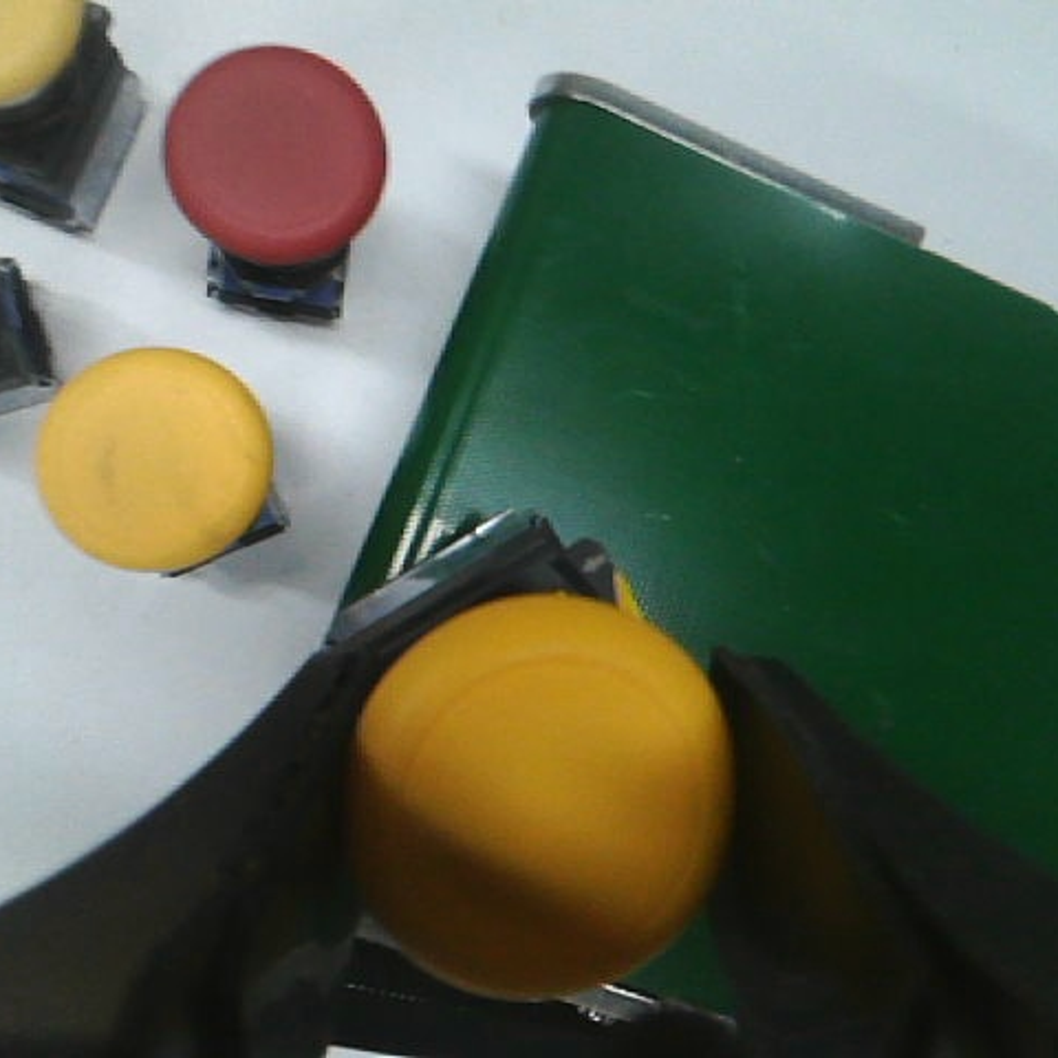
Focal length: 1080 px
Q: Which way, left or right, is the correct direction to pan the camera to centre the yellow button at pixel (157, 441)?
(A) right
(B) left
A: (B)
Q: Splitting the image down the middle and listing items per half, on which half's list, right or left, does the yellow button at pixel (157, 441) not appear?
(A) right
(B) left
A: (A)
Q: Is there more horizontal room between the red button at pixel (274, 142) and the right edge of the photo than between it and the left edge?
(A) no
(B) yes
A: (B)
